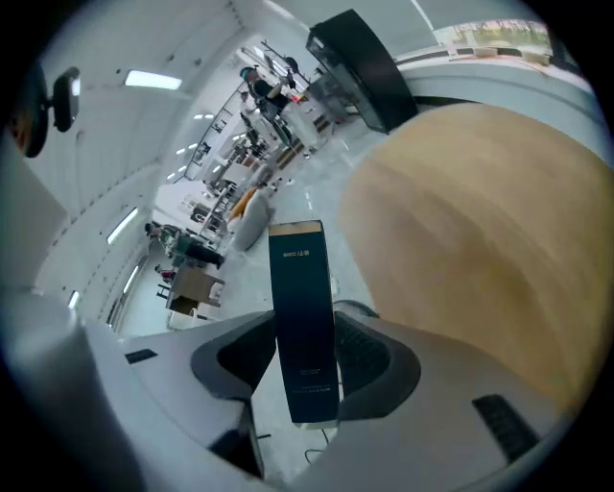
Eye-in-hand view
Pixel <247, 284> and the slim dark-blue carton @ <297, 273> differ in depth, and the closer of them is the slim dark-blue carton @ <297, 273>.
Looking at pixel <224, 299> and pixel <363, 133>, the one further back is pixel <224, 299>.
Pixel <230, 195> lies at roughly 3.7 meters from the camera.
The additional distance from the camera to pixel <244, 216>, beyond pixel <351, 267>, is 0.9 meters.
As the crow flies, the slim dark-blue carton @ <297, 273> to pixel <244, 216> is 1.7 meters.
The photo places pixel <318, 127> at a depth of 2.5 meters.
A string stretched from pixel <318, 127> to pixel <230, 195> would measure 2.9 meters.
